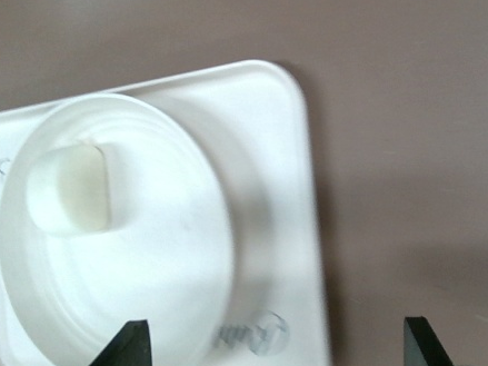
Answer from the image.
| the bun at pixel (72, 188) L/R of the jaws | left |
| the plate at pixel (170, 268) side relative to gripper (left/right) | left |
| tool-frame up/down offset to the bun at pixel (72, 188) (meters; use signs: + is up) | 0.033 |
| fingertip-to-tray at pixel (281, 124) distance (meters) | 0.125 |
